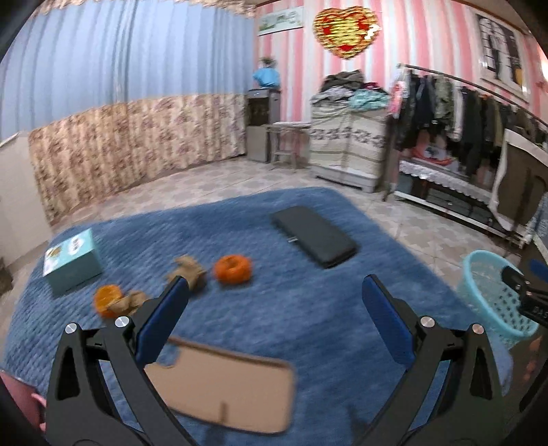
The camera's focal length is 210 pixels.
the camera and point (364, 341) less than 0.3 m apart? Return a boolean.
true

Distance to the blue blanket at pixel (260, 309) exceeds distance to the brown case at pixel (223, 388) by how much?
0.09 m

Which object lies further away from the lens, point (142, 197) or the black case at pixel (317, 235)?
point (142, 197)

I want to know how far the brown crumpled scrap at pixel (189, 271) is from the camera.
0.23 m

